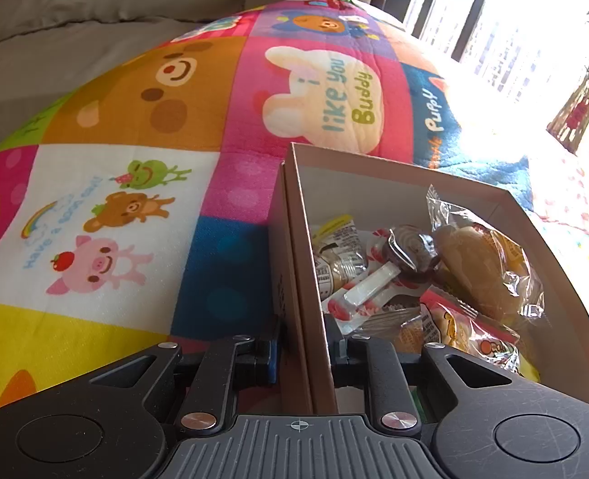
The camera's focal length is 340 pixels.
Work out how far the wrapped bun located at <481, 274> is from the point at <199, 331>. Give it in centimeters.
16.5
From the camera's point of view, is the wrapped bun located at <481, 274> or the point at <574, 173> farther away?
point at <574, 173>
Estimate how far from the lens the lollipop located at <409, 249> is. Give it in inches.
8.2
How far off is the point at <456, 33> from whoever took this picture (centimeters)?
246.4
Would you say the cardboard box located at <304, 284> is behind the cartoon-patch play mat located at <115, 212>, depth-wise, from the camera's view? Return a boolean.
false
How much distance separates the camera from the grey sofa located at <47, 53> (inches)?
25.0
